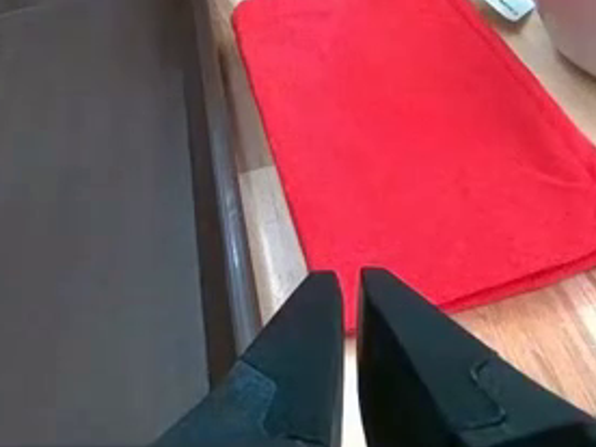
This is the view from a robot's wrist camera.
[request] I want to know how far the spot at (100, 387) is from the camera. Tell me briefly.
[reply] Approximately 23.4 centimeters.
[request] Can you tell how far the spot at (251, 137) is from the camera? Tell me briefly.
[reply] Roughly 31.7 centimeters from the viewpoint.
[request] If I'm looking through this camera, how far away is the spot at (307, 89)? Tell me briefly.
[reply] 32.7 centimeters, roughly.
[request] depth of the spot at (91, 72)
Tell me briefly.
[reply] Maybe 37.9 centimeters.
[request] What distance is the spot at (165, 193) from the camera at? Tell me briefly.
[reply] 29.7 centimeters from the camera.
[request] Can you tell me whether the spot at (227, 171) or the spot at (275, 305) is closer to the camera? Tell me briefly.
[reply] The spot at (275, 305).
